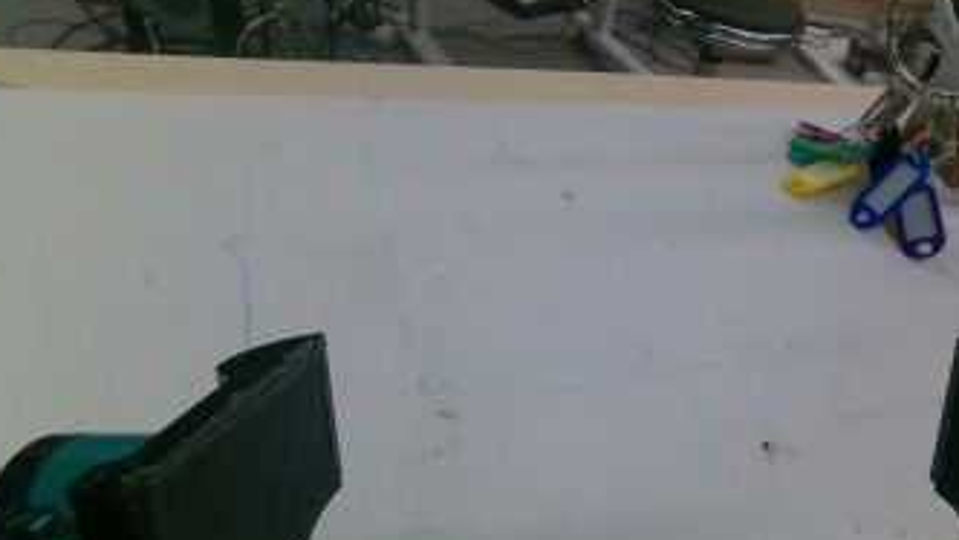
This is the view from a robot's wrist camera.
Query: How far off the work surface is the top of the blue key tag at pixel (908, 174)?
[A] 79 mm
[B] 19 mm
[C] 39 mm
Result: [C]
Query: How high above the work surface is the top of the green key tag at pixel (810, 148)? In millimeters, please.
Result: 22 mm
